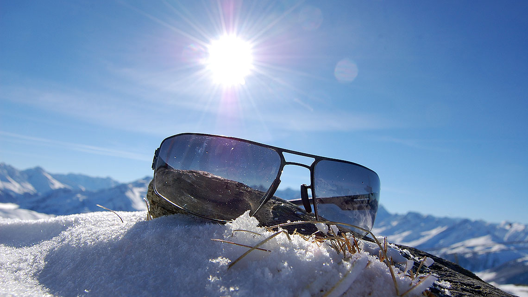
What depth does the camera see the sunglasses at (258, 179) at in cm? Format: JSON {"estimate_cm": 19.0}
At what distance from the camera does the sunglasses frame at (279, 174) appear in cm? Format: JSON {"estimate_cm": 19.7}
